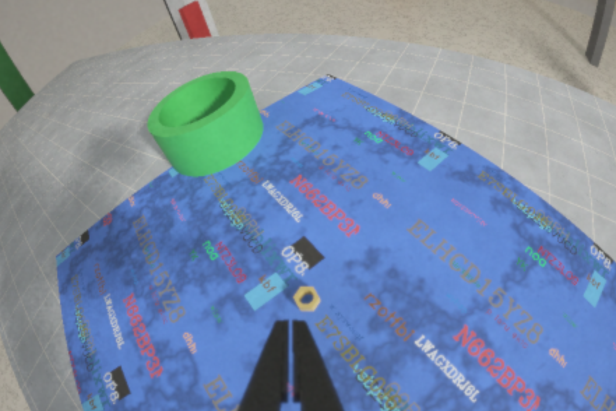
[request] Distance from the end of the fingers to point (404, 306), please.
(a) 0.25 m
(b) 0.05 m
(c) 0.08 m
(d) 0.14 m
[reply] c
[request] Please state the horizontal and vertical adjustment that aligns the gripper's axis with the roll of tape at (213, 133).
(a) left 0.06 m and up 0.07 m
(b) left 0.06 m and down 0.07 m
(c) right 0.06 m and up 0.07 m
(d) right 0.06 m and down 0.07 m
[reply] a
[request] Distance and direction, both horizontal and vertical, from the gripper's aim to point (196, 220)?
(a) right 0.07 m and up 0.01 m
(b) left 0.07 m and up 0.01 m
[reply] b
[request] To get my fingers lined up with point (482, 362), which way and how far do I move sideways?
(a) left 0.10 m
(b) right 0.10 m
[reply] b
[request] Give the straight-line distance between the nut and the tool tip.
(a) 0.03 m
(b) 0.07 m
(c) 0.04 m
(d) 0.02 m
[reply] b
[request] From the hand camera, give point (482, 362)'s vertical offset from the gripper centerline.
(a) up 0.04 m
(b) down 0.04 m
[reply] b
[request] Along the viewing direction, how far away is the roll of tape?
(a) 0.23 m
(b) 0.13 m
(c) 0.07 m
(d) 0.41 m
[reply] a
